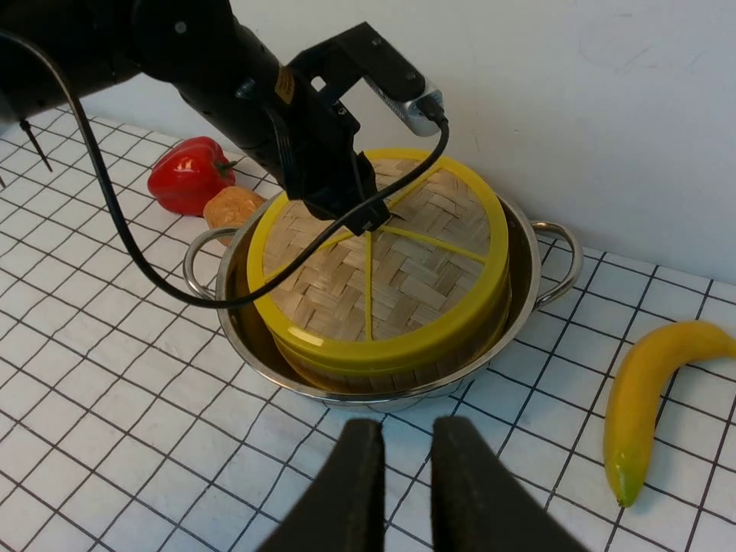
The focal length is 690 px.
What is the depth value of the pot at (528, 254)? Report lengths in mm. Looks like 570 mm.
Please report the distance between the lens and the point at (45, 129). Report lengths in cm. 92.9 cm or so.
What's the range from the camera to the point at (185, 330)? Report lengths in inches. 26.1 in, roughly.
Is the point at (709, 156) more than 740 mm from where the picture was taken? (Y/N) N.
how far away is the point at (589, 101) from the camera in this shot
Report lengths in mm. The camera is 554 mm from the point at (589, 101).
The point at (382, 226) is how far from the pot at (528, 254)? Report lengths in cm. Just about 12.4 cm.
